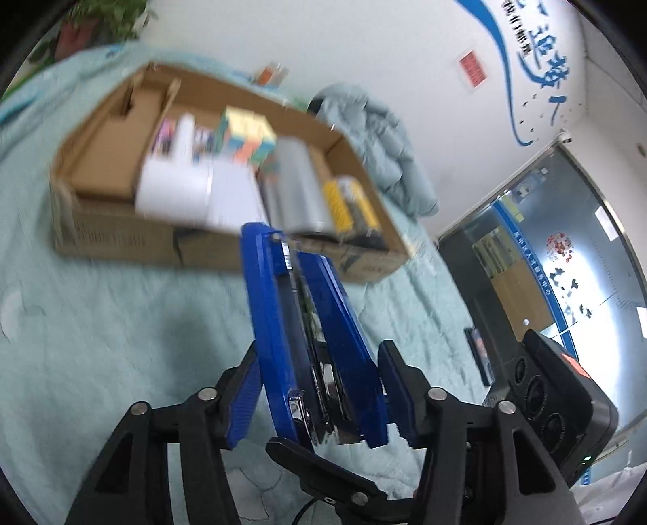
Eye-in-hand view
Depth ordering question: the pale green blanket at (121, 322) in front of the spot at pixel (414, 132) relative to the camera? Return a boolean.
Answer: True
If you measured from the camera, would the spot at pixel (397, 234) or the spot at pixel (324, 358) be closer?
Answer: spot at pixel (324, 358)
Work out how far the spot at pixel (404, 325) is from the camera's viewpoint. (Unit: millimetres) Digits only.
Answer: 400
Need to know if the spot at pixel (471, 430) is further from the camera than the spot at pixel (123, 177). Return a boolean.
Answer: False
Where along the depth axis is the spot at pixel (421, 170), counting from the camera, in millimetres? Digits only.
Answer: 642
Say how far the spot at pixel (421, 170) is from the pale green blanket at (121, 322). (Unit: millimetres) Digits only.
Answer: 757
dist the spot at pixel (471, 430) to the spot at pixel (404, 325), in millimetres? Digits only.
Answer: 351
